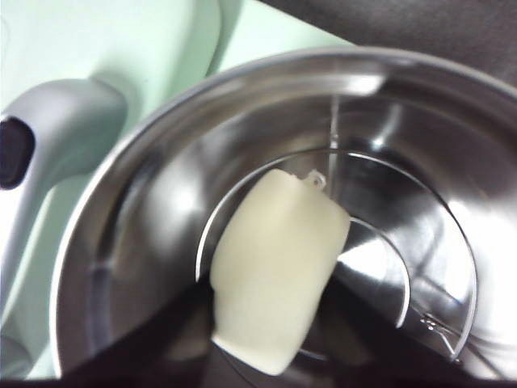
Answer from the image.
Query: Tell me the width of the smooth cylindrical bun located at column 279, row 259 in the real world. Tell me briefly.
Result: About 3.3 centimetres.
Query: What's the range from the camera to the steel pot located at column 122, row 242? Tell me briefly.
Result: 11.4 centimetres or so.
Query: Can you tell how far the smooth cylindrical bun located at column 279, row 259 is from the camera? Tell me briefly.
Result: Around 10.3 centimetres.
